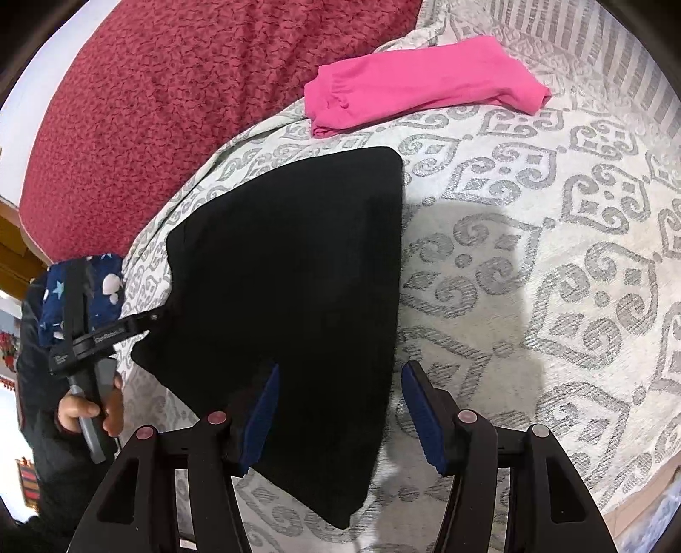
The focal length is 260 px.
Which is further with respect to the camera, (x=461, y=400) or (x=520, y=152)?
(x=520, y=152)

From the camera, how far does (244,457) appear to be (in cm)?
6.2

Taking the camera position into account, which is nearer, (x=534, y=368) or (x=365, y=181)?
(x=534, y=368)

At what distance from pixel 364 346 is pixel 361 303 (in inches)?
1.05

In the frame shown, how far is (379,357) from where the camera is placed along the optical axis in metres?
0.145

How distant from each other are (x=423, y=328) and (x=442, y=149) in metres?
0.165

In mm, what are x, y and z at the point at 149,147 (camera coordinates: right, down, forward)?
(-352, -274, 329)

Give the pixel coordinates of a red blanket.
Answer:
(170, 106)

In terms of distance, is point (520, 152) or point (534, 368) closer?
point (534, 368)

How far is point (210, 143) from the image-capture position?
0.361 m

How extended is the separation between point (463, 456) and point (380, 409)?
76 mm

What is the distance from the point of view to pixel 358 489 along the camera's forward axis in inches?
4.62

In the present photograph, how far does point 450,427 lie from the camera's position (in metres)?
0.071

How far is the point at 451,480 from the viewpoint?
9.9 centimetres

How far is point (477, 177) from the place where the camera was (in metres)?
0.170

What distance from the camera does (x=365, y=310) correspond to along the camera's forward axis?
15.8 cm

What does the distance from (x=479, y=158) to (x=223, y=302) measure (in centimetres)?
24.9

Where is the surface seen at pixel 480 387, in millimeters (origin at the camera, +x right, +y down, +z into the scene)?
(71, 46, 114)
